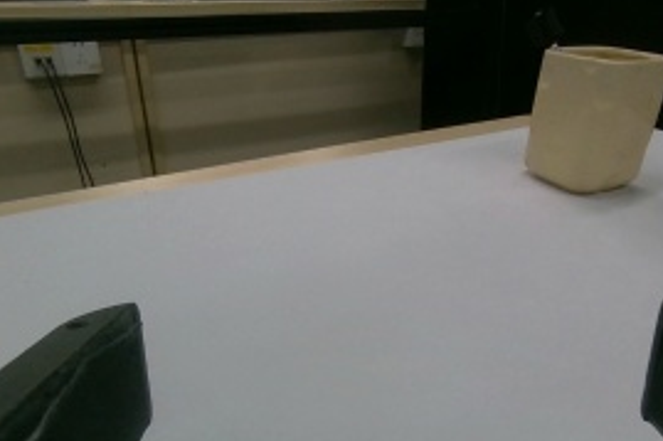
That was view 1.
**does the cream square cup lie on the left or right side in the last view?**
right

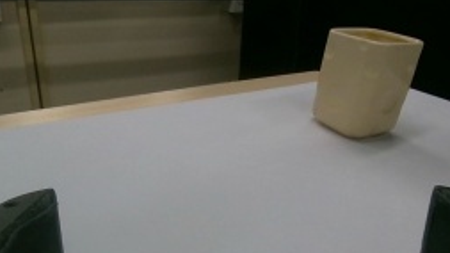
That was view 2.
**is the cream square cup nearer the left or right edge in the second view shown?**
right

